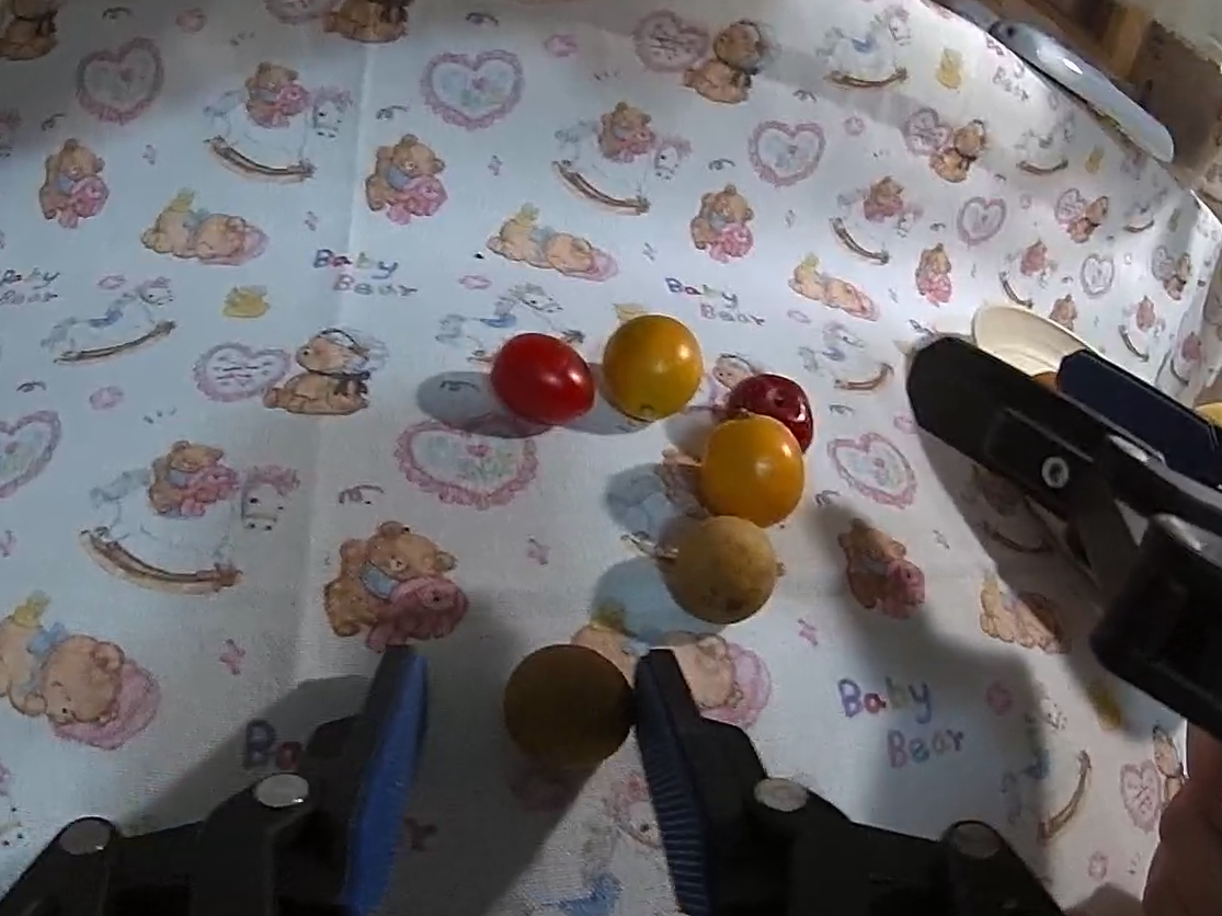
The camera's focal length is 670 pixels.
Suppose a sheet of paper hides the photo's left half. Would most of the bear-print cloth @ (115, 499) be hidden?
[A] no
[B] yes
[B] yes
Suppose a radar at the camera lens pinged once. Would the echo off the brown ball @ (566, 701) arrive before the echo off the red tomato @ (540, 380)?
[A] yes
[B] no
[A] yes
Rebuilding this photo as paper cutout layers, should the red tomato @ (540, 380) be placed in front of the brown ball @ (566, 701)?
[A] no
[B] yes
[A] no
